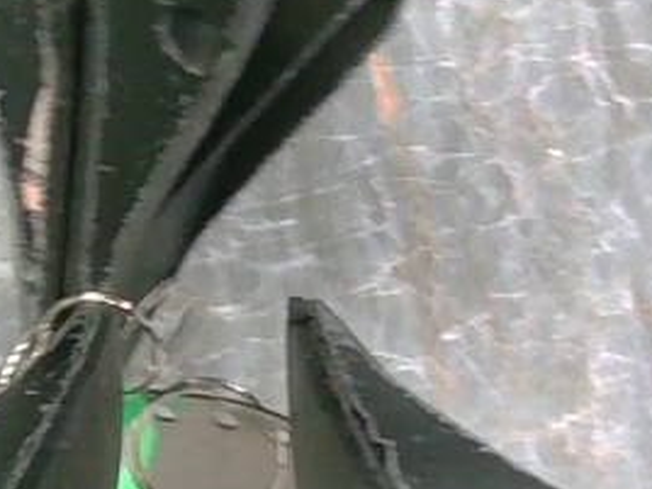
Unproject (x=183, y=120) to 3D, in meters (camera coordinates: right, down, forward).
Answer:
(-0.016, -0.014, 0.118)

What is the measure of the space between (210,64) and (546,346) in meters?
0.27

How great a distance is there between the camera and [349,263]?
338 millimetres

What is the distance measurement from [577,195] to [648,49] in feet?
0.23

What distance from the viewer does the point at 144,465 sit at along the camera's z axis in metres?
0.16

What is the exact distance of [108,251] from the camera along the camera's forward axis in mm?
138

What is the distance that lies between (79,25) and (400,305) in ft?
0.77

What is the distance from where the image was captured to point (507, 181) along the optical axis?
0.37 metres

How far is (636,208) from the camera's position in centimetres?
38.5

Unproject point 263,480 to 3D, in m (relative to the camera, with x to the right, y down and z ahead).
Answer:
(-0.010, 0.036, 0.161)

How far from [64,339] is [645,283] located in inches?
11.48

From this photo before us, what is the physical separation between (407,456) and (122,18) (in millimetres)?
54

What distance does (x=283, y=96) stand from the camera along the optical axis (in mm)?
165

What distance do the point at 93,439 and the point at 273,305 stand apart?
0.22 meters

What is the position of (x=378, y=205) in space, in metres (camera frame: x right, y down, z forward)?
(0.016, -0.013, 0.347)

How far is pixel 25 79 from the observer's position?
0.12 m

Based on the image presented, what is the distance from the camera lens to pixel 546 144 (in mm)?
377

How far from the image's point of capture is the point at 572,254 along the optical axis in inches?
14.58
